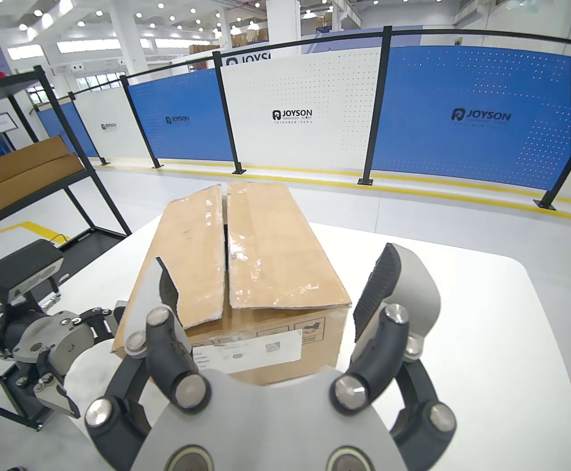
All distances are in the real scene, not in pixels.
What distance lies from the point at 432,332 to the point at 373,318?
1.175 feet

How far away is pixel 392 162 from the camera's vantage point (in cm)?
194.6

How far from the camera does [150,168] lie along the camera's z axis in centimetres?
299.5

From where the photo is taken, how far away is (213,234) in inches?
12.12

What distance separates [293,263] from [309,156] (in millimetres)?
2216

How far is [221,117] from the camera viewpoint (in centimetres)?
223.1

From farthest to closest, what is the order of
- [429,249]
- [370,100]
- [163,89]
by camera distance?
[163,89], [370,100], [429,249]

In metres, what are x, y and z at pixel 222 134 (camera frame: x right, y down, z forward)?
(-0.616, -1.168, 2.369)

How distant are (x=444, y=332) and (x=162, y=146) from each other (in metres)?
3.291

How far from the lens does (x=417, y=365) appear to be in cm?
8.0

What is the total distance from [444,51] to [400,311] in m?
2.168

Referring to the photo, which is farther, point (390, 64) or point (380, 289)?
point (390, 64)

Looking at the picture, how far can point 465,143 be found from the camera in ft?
5.260

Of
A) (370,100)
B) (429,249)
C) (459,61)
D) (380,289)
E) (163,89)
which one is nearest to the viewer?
(380,289)

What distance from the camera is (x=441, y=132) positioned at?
1636 millimetres

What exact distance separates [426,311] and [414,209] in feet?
6.252

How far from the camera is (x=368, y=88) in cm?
167.7

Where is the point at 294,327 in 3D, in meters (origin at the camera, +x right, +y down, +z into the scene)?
(0.017, 0.090, 0.220)

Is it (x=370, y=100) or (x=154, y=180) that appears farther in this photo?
(x=154, y=180)

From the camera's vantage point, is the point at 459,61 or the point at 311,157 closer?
the point at 459,61

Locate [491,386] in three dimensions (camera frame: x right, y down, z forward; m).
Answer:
(0.298, 0.201, 0.271)

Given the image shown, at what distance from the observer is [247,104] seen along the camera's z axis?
6.853 feet

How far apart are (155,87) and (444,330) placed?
3099mm
